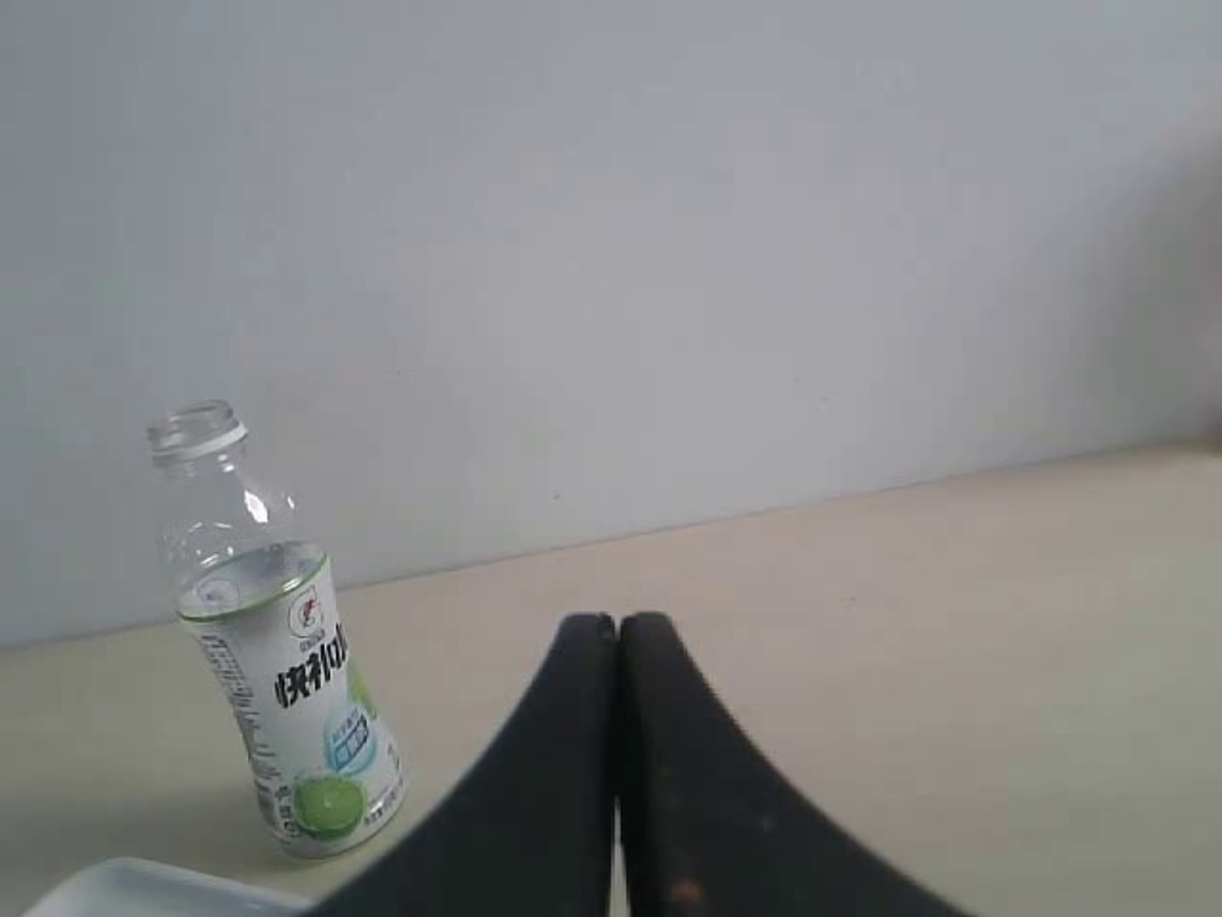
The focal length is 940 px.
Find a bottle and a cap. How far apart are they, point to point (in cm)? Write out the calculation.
Bottle: pixel (252, 583), depth: about 42.8 cm
Cap: pixel (197, 430), depth: about 42.7 cm
Difference across the image: about 7.3 cm
Depth difference = 42.8 - 42.7 = 0.1 cm
Straight-line distance = sqrt(difference across the image^2 + depth difference^2) = sqrt(7.3^2 + 0.1^2) = 7.3 cm
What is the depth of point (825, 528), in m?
0.679
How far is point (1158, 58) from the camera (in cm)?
60.9
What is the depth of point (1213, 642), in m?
0.475
